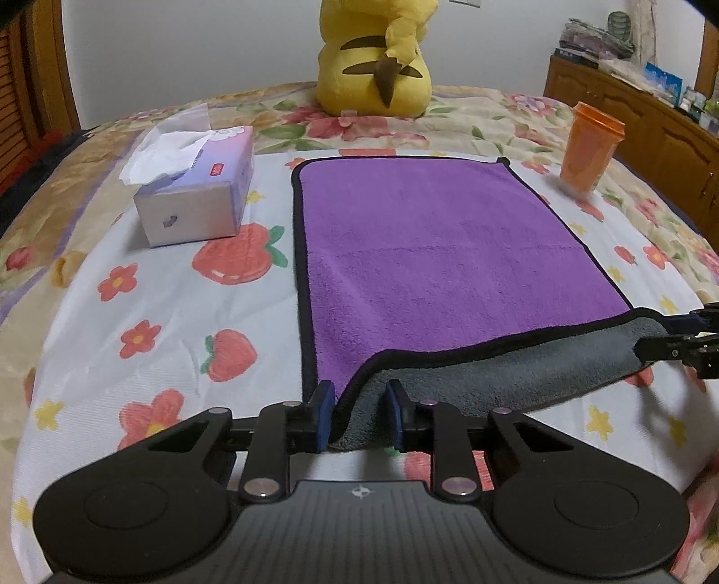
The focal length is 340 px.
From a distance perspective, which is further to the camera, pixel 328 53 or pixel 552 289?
pixel 328 53

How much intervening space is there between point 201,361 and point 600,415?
259 mm

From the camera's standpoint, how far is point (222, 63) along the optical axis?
3.625 feet

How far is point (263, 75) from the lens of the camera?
1.205 meters

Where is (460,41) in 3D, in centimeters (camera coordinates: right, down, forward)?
(48.5, -134.3, 120.5)

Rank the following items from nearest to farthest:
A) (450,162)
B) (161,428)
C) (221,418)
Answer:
(221,418) < (161,428) < (450,162)

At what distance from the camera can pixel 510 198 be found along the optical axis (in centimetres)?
34.3

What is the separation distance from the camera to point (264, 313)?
215 millimetres

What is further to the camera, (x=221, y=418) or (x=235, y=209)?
(x=235, y=209)

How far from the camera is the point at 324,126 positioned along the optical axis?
1.678 ft

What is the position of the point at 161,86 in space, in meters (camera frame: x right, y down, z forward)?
(-0.949, -1.056, 1.089)

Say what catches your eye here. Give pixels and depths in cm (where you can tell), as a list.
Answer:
- wooden cabinet (638, 121)
- tissue box (198, 198): 23.5 cm
- purple towel (441, 252): 26.4 cm
- yellow plush toy (373, 59): 47.7 cm

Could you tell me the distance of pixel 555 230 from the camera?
309 mm

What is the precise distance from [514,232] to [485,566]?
31.0cm

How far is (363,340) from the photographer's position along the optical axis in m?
0.200

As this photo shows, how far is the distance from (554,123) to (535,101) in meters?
0.143

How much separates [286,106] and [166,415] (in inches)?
26.92

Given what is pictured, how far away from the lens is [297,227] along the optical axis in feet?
0.902
